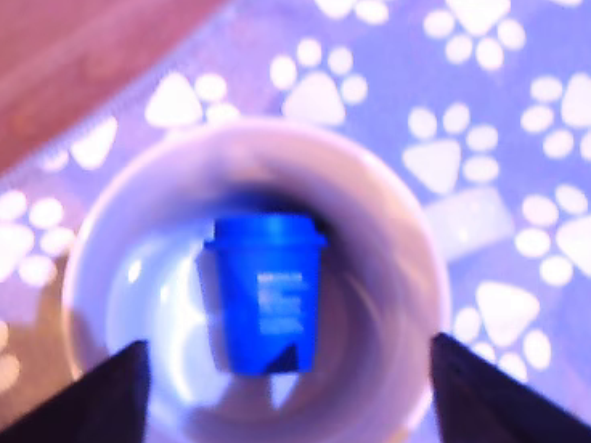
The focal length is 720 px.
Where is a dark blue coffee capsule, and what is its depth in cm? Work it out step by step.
Location: (267, 292)
Endpoints: (265, 212), (265, 374)
Span in the image = 374 - 212 = 162 px
Physical span: about 4.5 cm
Depth = focal length * physical span / span in the image = 720 * 4.5 / 162 = 20.0 cm
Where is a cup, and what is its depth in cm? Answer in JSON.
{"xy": [97, 249], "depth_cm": 15.8}
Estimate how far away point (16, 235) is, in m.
0.23
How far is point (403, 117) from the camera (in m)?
0.24
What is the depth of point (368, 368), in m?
0.19
